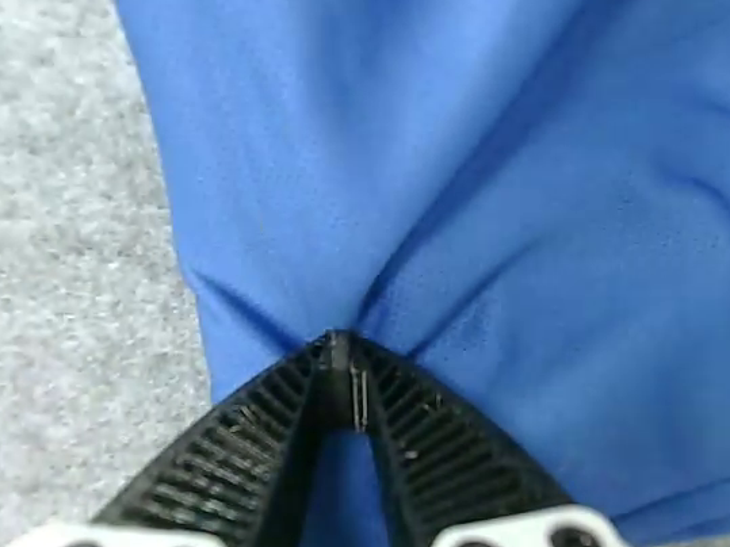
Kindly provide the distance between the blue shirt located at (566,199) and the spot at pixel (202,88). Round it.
about 7 cm
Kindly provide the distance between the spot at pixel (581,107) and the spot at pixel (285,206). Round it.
about 6 cm
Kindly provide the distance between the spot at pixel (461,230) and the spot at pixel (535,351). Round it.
about 3 cm
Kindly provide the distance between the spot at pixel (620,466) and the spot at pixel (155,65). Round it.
about 12 cm
